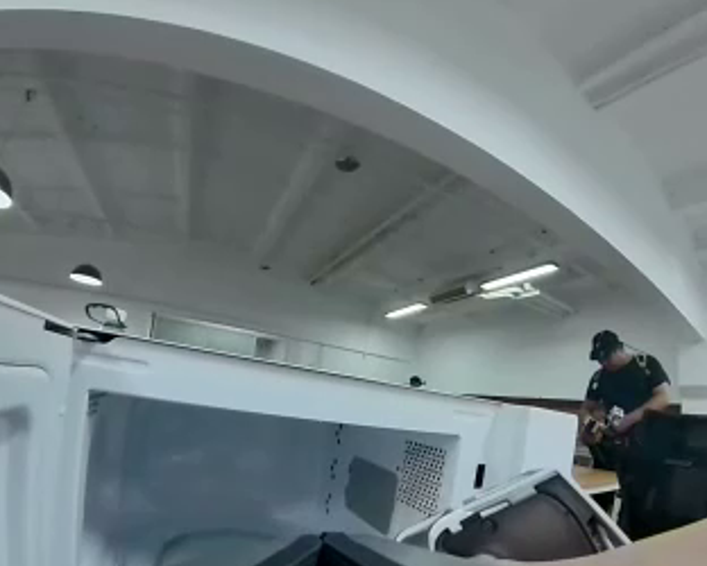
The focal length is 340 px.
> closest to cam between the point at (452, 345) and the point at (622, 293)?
The point at (622, 293).
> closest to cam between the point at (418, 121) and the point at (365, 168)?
The point at (418, 121).
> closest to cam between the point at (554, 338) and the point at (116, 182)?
The point at (116, 182).
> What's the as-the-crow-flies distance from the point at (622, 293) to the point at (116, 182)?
roughly 6.33 m
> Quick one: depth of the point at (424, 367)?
Its depth is about 5.45 m.
